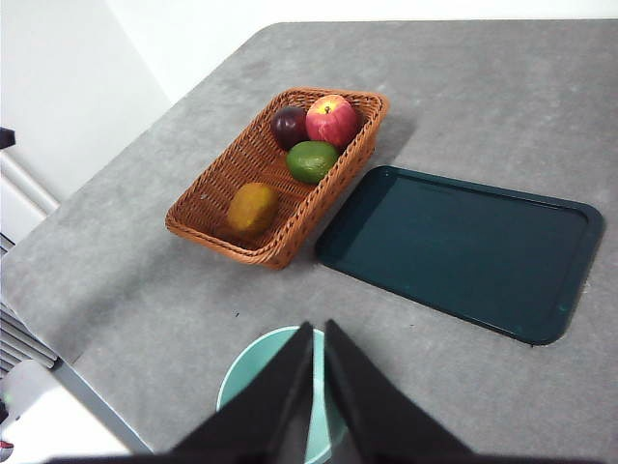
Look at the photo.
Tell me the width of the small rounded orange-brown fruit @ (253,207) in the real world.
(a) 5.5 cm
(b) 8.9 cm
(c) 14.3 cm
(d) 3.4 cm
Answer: a
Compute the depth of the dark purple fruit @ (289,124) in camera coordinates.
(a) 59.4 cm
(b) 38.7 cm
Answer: a
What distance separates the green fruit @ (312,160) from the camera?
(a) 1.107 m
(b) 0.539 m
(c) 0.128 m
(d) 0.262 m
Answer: b
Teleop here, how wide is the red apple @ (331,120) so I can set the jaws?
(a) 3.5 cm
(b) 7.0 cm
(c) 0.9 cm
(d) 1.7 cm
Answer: b
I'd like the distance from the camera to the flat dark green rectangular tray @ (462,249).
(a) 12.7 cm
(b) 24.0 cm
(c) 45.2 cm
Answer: c
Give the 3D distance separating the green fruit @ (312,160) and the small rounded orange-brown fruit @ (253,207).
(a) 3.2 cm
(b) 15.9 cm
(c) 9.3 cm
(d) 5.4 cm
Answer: c
